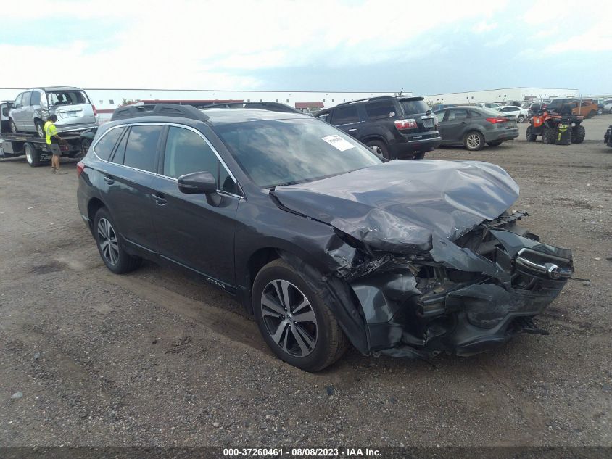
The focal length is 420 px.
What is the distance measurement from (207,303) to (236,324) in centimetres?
60

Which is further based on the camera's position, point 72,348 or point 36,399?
point 72,348

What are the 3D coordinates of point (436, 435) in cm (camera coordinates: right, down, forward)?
(76, 120, 247)

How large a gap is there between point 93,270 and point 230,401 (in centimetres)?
348

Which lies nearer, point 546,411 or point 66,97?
point 546,411

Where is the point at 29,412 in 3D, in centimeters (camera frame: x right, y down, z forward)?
(-187, 124, 287)

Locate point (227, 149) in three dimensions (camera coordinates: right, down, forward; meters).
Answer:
(-0.66, -0.67, 3.55)

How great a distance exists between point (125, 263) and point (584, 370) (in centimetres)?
462

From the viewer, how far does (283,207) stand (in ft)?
9.87

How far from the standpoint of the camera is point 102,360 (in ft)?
11.3

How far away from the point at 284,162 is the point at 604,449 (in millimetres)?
2875

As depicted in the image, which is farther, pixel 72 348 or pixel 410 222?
pixel 72 348

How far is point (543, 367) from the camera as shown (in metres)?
2.97

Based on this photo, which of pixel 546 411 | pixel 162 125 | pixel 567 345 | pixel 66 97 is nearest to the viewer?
pixel 546 411

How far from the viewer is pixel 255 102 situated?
530 cm

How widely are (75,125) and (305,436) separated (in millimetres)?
16298

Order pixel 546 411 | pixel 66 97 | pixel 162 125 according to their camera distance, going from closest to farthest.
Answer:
pixel 546 411, pixel 162 125, pixel 66 97

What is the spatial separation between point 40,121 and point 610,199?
17.0 m

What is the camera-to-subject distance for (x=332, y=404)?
2.77 meters

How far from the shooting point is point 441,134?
15.7 metres

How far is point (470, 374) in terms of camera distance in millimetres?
2964

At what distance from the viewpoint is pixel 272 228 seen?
2.99 metres

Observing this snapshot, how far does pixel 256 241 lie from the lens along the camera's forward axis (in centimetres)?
310
